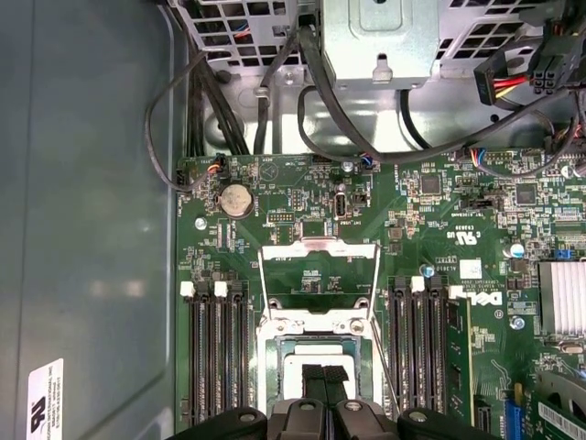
For point (417, 314) and point (132, 17), how much farther from the camera is the first?
[A] 4.9 cm
[B] 3.2 cm
[C] 7.6 cm
Answer: B
Need the farther of point (108, 346) and point (159, 272) from the camera.
[A] point (108, 346)
[B] point (159, 272)
Answer: B
For this image, determine the depth of point (223, 161).
[A] 22.2 cm
[B] 74.6 cm
[C] 136.9 cm
[D] 40.7 cm
Answer: A
How far from the camera would you say point (441, 150) is?
[A] 11.9 cm
[B] 40.2 cm
[C] 21.9 cm
Answer: C
